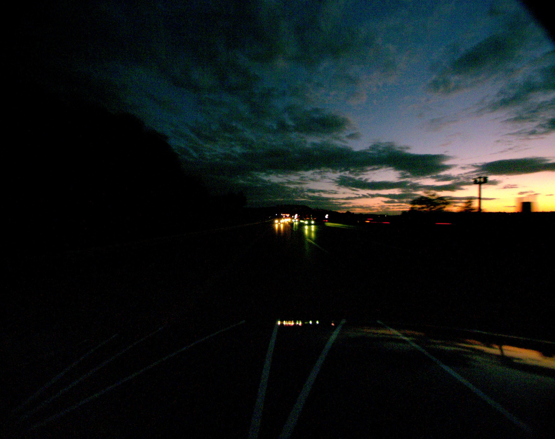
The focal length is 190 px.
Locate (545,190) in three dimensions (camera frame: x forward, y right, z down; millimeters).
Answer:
(4491, 6149, -724)

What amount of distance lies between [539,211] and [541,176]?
2.68ft

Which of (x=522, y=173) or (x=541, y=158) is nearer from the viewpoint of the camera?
(x=541, y=158)

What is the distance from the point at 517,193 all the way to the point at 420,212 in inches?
1947

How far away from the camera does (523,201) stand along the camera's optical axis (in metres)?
4.86

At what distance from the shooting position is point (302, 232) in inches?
870

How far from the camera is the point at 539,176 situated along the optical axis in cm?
454

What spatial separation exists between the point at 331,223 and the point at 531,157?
33.9 meters

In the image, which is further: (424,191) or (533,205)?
(424,191)

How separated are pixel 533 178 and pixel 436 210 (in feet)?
155

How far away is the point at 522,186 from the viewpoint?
15.9 ft

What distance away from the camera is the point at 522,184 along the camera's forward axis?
484 cm

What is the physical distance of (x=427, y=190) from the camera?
44.5 m

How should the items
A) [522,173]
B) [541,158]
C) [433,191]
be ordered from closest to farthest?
[541,158] → [522,173] → [433,191]

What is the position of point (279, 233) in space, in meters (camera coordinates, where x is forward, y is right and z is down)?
(22.14, 0.13, 1.34)

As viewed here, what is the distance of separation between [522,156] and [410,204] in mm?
52355

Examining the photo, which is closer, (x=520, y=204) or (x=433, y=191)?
(x=520, y=204)

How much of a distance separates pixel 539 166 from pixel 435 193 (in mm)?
47080

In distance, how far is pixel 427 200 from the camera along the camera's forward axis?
43195mm

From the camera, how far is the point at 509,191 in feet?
16.7

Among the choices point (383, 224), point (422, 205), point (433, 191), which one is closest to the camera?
point (383, 224)

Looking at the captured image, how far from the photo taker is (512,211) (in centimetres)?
509

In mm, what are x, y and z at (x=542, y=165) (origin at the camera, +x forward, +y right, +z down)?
(4479, 6052, -1285)
